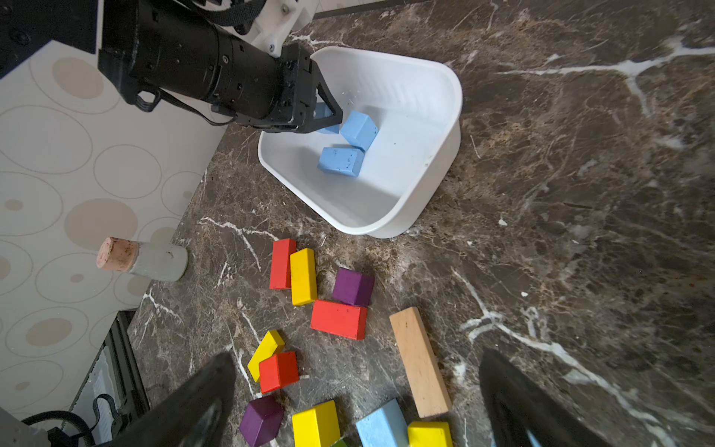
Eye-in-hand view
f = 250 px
**Which one is closer up, point (583, 91) or point (187, 346)?**
Point (583, 91)

**What is the distance between the camera and point (581, 267)?**
7.2 in

**Along the viewing direction, how far away is point (562, 144)?**
8.3 in

**Give me the depth of point (394, 90).**
11.4 in

